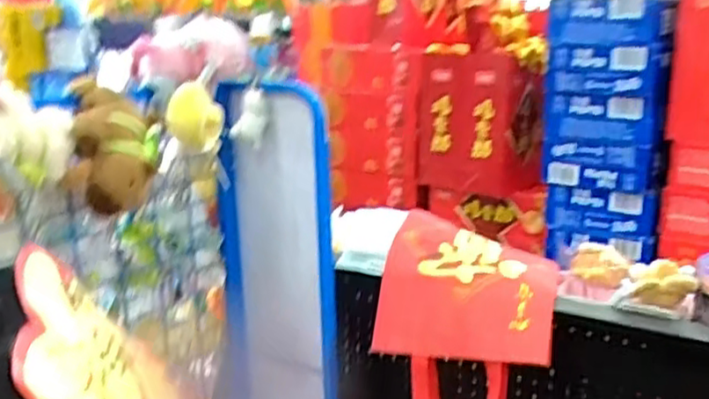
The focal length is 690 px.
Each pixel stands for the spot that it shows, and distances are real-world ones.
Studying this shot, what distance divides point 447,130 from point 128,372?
5.492ft

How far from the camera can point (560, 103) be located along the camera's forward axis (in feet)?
6.028

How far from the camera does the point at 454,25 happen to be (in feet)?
7.309

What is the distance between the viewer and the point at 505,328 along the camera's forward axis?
0.979 meters

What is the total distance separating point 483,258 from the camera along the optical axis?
1.069 meters

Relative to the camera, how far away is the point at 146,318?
1039mm

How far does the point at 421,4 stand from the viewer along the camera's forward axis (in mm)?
2804

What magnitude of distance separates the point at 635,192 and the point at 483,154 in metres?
0.451

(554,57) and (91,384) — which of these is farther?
(554,57)

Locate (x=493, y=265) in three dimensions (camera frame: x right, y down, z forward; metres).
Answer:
(0.211, 0.101, 1.055)

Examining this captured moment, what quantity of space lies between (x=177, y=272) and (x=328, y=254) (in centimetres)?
24.4

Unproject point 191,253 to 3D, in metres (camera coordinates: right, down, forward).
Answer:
(-0.263, 0.087, 1.116)

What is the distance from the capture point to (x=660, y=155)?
5.683ft

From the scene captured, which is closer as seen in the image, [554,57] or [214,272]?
[214,272]

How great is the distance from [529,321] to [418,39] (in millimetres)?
1425

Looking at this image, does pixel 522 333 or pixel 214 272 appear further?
pixel 214 272

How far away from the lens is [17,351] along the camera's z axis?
35.8 cm

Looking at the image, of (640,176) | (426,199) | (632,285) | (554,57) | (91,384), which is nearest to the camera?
(91,384)

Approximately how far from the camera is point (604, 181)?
70.24 inches

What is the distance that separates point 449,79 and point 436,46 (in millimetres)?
116

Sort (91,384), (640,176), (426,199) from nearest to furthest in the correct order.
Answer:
(91,384) → (640,176) → (426,199)

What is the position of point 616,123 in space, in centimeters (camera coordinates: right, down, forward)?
(66.3, -19.3, 175.7)

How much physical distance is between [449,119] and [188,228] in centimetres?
113.0
